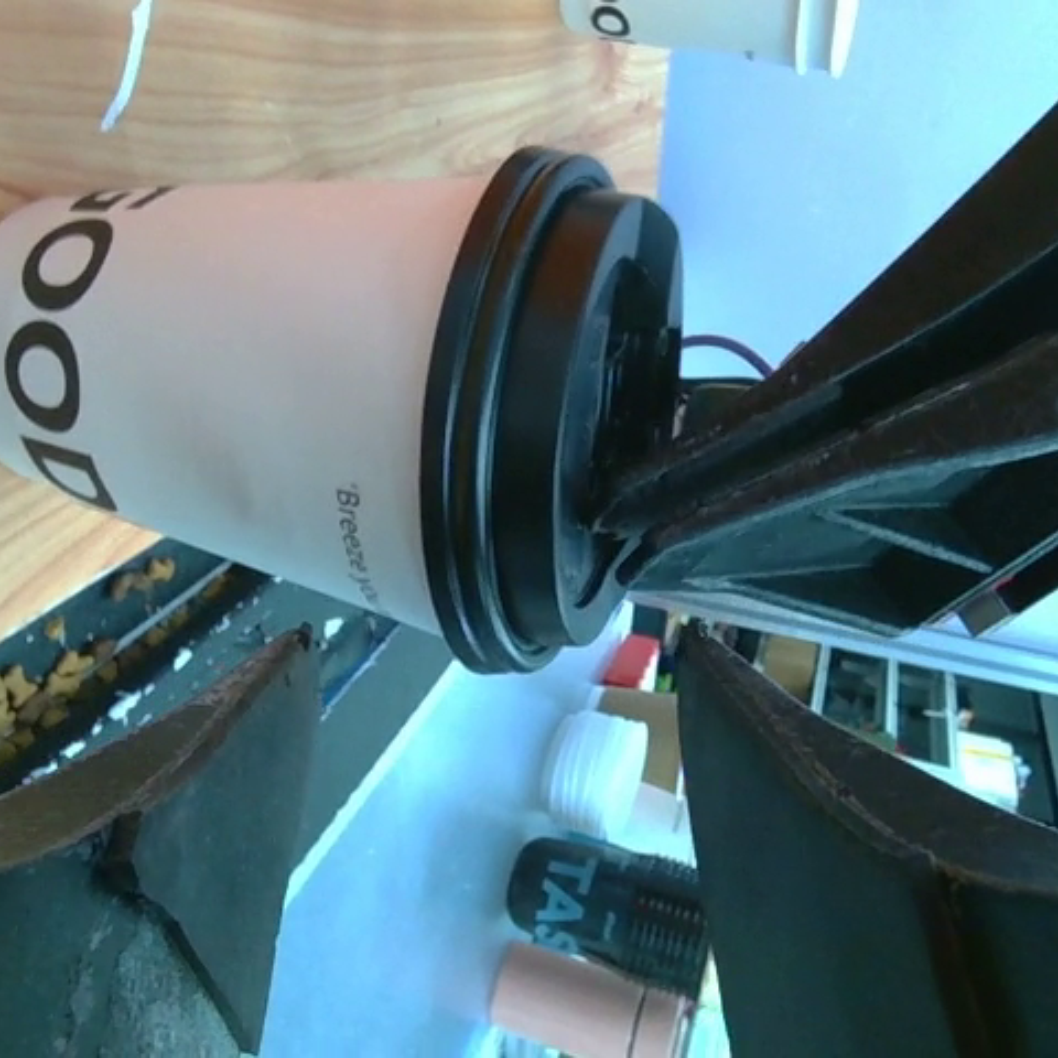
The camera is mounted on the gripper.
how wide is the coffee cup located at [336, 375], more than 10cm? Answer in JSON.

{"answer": false}

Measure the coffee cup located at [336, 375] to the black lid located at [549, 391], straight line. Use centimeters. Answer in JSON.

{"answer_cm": 3.2}

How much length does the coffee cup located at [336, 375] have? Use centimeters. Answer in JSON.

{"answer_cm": 12.4}

